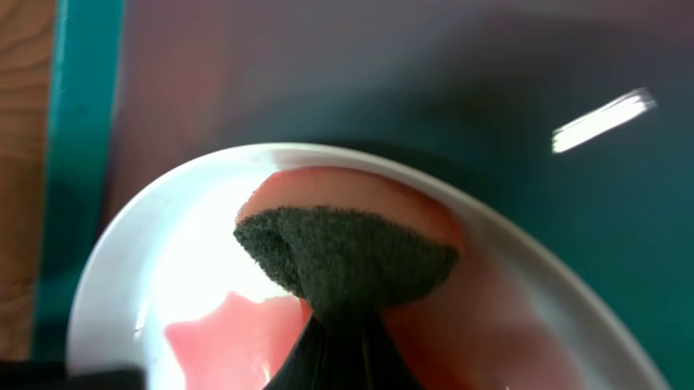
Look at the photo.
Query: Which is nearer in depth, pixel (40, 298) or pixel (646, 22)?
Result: pixel (646, 22)
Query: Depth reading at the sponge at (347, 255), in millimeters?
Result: 85 millimeters
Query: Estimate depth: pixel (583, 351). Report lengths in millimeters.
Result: 90 millimeters
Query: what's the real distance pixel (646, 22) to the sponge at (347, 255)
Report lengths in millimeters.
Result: 86 millimeters
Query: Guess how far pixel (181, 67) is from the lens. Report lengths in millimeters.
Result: 126 millimeters
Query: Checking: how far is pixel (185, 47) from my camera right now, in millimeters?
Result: 124 millimeters
